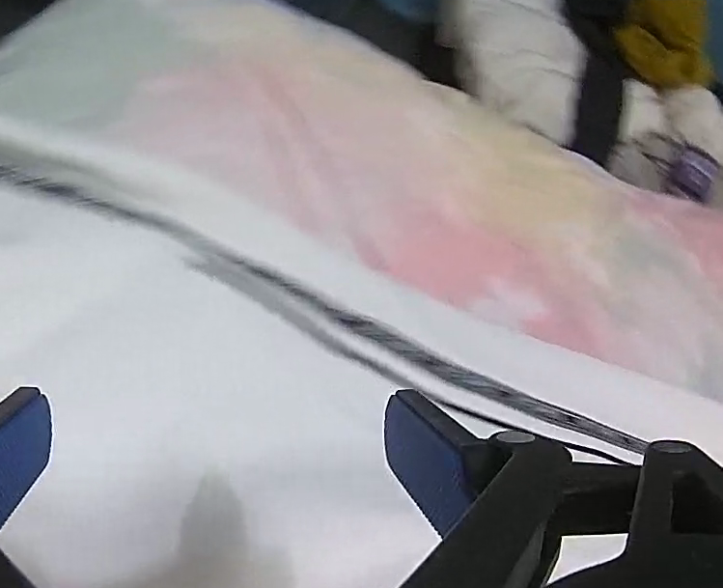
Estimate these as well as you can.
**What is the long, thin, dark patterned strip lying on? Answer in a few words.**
White fabric

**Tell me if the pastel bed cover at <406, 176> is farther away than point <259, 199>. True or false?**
True

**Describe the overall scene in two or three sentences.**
A gripper with dark blue pads reaches over a white cloth surface crossed by a long, dark strip. Beyond it is fabric in soft pink, yellow and green, and a jumble of white, black and mustard-coloured items lies in the background. The picture is somewhat blurry.

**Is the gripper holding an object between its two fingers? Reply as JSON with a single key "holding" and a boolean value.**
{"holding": false}

